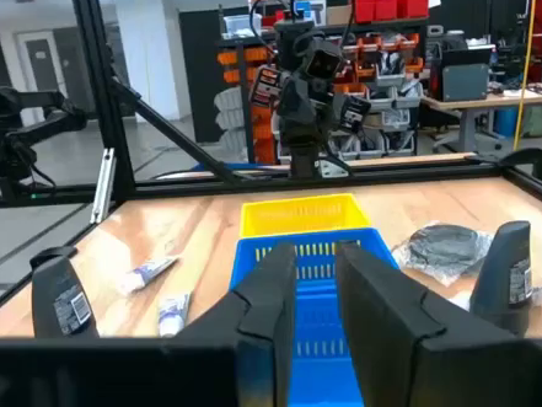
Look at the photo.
(1) does moving the yellow bin at [328, 212] to the blue bin at [323, 384] mean bringing it closer to the camera or farther from the camera?
Solution: Closer.
(2) To put the blue bin at [323, 384] at the yellow bin at [328, 212], which way in the frame must it move? Answer with up or down.
Solution: Up.
(3) Does the hand show up to the right of the blue bin at [323, 384] in the frame?
Solution: No.
(4) Would moving right or moving left take the gripper away from the yellow bin at [328, 212]?
Solution: Left.
